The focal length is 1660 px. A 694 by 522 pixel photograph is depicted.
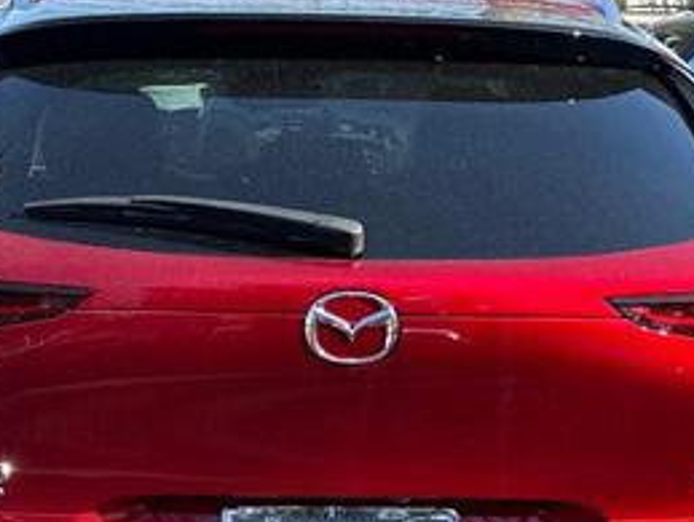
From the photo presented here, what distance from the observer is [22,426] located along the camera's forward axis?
2.51 m

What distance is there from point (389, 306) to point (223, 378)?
276 mm

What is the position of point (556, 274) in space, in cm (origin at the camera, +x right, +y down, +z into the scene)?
(32, 2, 261)

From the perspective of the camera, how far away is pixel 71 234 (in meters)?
2.63

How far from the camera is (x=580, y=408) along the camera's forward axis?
2.57m

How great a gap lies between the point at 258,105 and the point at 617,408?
0.82 meters

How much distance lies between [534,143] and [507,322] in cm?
45

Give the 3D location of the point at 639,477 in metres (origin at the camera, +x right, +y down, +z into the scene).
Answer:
(0.45, 0.34, 2.59)

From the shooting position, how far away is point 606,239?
8.89ft

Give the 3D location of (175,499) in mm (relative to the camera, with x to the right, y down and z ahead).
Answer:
(-265, 368, 2547)

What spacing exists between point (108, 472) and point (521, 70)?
108 centimetres

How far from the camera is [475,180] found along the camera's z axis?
9.16 feet

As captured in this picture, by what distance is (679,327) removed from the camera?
262 centimetres

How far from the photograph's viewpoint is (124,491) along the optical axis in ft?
8.29

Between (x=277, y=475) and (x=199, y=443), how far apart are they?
13 centimetres

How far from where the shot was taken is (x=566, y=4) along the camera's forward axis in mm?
3605

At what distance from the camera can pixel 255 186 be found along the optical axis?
2.75 m

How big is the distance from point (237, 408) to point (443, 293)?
1.18ft
